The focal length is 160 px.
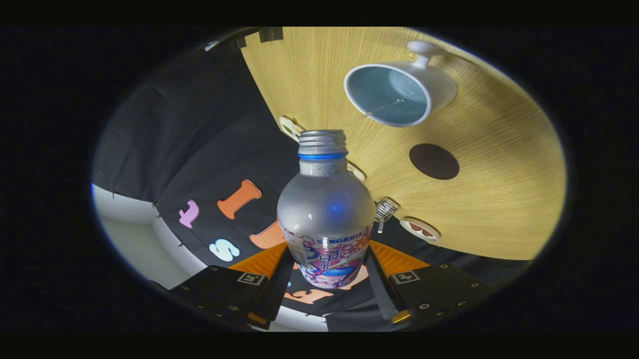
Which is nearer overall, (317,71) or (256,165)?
(317,71)

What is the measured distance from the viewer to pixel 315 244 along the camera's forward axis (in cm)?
8.6

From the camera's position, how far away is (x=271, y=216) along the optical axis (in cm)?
67.1

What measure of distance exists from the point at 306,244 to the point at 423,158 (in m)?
0.212

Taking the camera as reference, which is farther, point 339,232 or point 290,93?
point 290,93

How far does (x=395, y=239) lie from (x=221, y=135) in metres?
1.035

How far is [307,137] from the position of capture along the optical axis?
0.084 metres

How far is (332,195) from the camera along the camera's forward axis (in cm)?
8.3

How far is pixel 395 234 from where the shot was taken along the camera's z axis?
0.735 m

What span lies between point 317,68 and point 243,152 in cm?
59.3

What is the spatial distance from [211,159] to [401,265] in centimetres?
82.8

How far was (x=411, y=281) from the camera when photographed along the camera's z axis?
0.060 metres

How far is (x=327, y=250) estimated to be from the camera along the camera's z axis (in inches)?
3.46

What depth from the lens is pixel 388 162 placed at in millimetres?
281

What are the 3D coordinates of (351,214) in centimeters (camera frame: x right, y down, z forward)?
(1.5, 1.7, 8.4)

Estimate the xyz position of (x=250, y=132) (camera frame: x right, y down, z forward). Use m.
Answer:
(-0.333, -0.281, 0.665)

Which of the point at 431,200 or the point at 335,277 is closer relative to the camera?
the point at 335,277

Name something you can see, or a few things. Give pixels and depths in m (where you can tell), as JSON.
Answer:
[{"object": "aluminium drink bottle", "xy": [325, 219], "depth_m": 0.081}, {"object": "wooden desk", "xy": [499, 199]}, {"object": "dark round coaster", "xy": [434, 161], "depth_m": 0.191}, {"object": "white cup", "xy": [394, 92]}]
